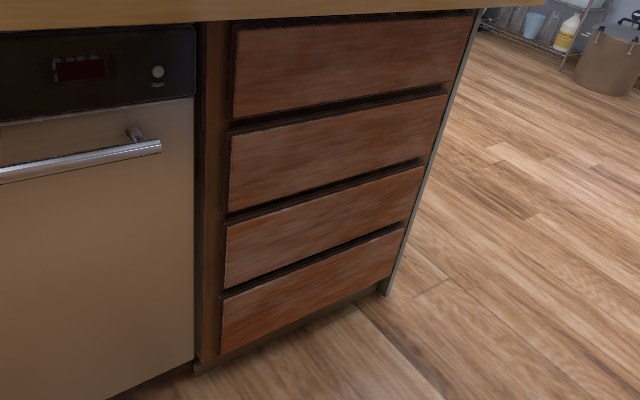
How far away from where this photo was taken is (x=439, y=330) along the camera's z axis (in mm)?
1389

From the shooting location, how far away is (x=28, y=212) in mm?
656

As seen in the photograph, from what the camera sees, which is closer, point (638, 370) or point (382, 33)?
point (382, 33)

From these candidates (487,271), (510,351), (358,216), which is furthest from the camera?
(487,271)

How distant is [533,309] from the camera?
59.75 inches

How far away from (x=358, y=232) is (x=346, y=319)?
0.360m

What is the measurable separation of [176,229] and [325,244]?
355mm

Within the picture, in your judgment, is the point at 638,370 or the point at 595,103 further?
the point at 595,103

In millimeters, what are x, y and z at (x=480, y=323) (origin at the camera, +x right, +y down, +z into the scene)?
(477, 367, 1435)

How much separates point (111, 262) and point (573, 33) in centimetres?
381.7

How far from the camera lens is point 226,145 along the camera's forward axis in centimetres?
76.1

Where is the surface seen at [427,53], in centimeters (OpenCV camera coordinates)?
(20.5, -27.9, 92.2)

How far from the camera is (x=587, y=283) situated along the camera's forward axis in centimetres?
166.2

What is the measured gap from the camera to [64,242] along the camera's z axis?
28.12 inches

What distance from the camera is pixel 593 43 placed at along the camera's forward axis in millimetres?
3334

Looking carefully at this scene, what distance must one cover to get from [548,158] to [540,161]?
7.4cm

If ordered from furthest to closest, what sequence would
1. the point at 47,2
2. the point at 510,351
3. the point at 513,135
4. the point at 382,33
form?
the point at 513,135, the point at 510,351, the point at 382,33, the point at 47,2

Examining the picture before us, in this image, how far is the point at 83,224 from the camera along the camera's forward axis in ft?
2.352

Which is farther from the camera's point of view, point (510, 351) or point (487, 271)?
point (487, 271)

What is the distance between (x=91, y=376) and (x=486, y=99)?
8.799ft

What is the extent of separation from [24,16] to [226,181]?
1.304ft

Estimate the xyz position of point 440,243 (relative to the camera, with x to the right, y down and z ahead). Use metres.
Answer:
(0.429, 0.155, 1.720)

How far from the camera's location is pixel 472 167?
7.278ft
